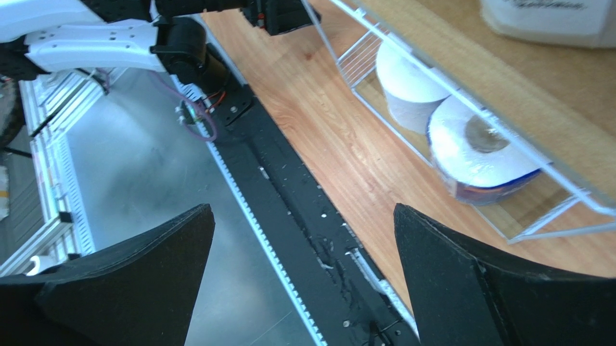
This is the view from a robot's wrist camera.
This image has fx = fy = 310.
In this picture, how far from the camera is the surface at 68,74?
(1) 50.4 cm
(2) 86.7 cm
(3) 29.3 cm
2
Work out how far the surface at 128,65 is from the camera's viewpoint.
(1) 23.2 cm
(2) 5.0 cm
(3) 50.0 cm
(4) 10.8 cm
3
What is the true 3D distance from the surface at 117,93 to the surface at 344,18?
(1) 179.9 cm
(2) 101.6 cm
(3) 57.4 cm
3
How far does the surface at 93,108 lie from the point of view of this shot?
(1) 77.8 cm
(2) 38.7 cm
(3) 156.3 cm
1
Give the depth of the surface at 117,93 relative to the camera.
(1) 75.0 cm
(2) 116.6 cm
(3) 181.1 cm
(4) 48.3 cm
1
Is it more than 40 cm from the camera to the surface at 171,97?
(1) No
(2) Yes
2
